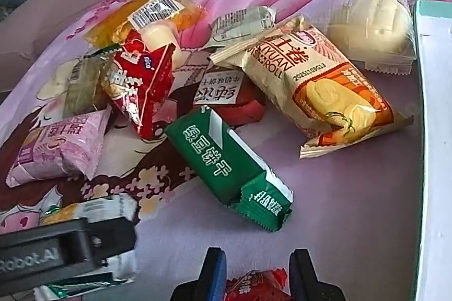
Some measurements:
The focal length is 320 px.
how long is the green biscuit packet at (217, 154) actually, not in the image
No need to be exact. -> 8 cm end to end.
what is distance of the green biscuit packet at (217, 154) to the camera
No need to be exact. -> I'd estimate 15 cm.
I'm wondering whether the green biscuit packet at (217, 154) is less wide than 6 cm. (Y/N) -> Y
